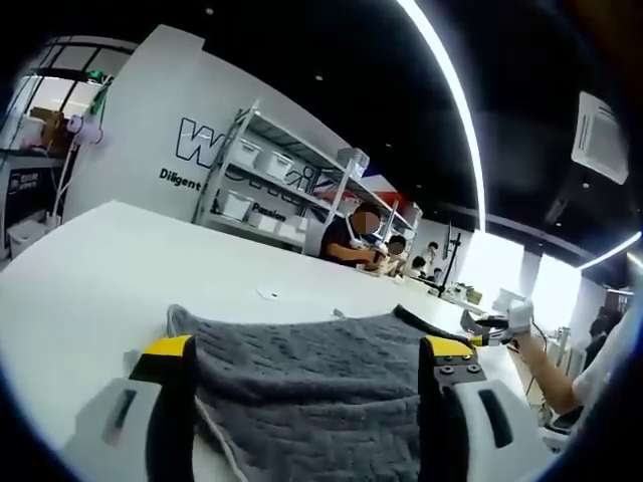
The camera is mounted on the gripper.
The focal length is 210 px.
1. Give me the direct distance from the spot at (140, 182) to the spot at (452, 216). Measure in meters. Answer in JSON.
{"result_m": 7.29}
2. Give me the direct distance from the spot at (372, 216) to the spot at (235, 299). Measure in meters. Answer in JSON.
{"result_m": 1.55}
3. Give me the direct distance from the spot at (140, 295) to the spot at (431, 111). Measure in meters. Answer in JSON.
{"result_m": 3.09}
